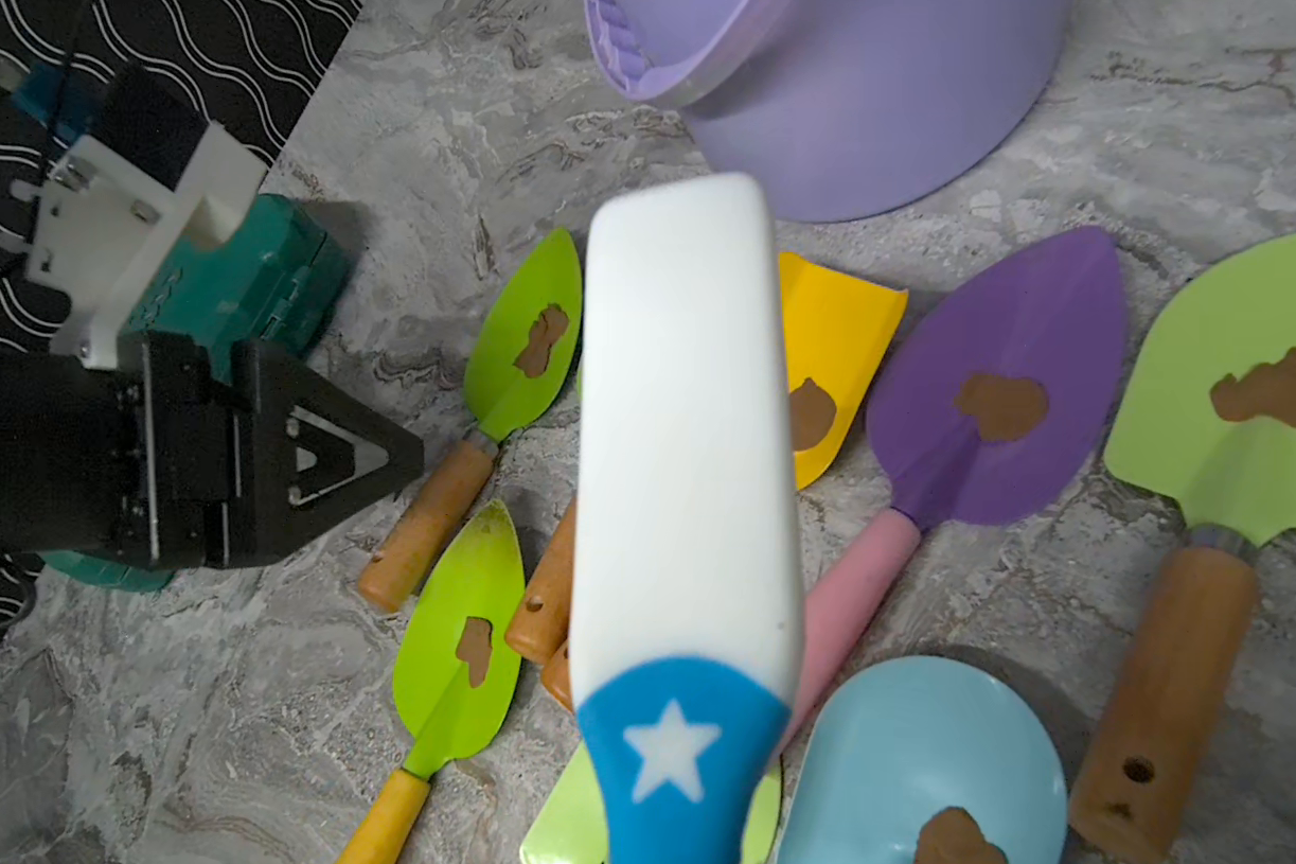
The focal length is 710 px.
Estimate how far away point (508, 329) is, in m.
0.376
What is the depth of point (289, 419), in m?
0.248
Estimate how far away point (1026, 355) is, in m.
0.248
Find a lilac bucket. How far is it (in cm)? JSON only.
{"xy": [871, 60], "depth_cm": 23.2}
